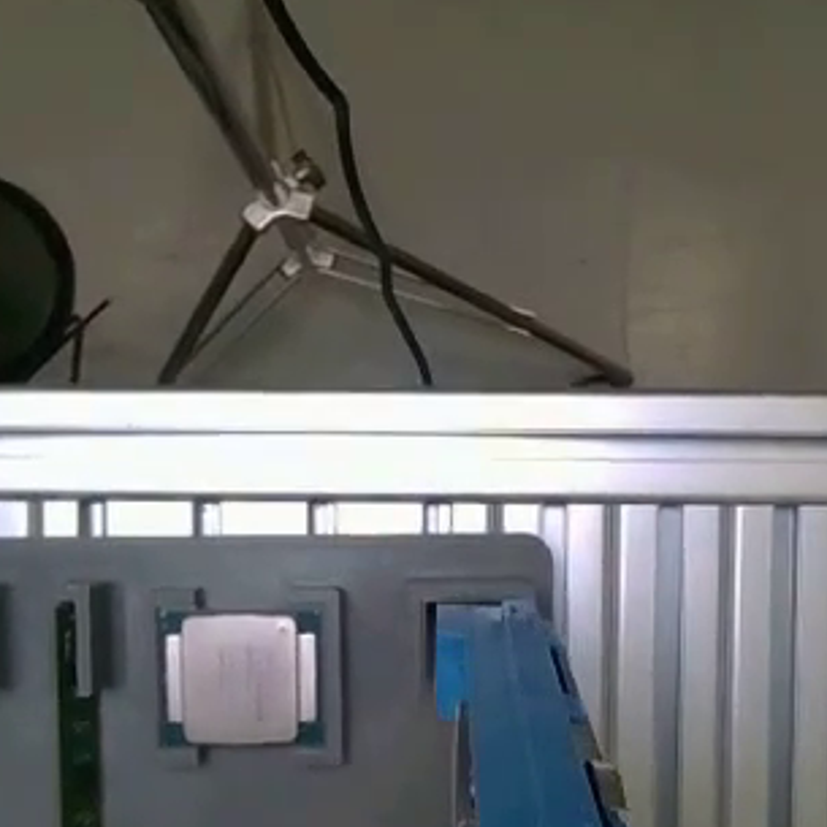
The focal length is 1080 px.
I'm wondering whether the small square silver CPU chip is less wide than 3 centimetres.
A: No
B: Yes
A
